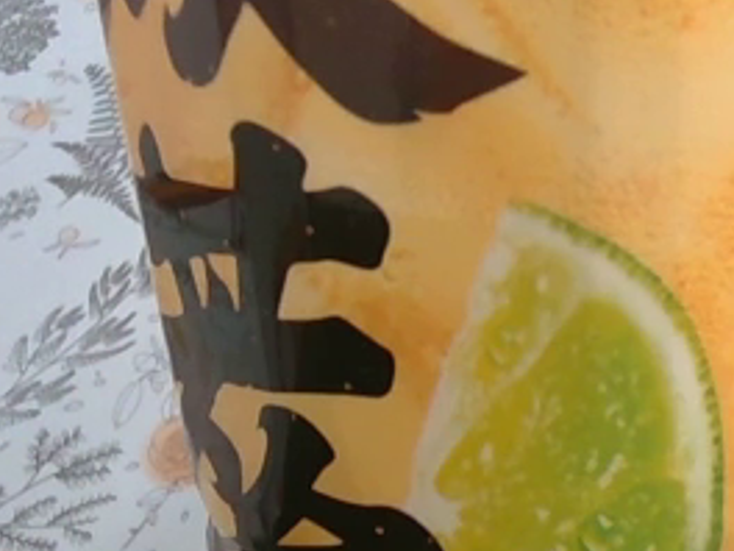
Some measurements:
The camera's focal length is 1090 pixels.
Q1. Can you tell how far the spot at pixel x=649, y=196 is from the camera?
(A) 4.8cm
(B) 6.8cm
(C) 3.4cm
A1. B

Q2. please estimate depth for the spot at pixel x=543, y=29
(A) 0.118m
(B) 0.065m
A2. B

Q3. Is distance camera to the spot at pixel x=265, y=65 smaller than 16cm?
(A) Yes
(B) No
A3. A

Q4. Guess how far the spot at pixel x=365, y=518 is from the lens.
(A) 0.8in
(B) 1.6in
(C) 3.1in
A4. C

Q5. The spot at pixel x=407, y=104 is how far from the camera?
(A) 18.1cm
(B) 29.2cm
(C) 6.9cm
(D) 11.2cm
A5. C

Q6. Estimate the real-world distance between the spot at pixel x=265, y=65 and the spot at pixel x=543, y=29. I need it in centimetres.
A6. 1.8cm.

